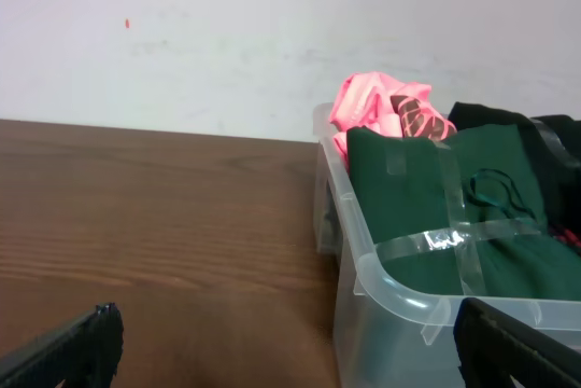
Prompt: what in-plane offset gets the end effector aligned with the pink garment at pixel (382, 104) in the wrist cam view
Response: Shift 9.4 cm right and 0.6 cm up.

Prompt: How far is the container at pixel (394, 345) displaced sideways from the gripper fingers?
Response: It comes to 5.9 cm right.

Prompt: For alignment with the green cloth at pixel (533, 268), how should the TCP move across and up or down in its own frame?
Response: Move 14.2 cm right and 5.0 cm down.

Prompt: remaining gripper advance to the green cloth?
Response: 8.5 cm in the pointing direction.

